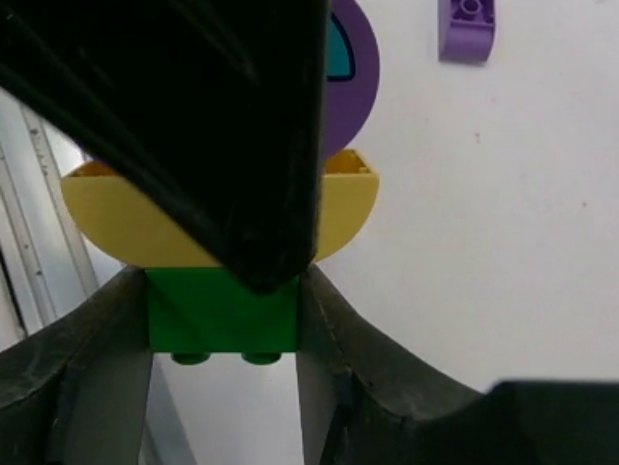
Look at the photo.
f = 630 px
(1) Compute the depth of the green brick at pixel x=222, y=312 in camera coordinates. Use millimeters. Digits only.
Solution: 132
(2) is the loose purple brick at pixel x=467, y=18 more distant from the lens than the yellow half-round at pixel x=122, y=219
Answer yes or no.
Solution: Yes.
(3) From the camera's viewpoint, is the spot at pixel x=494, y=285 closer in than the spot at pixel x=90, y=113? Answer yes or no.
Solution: No.
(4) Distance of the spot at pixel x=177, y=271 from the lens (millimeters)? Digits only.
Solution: 130
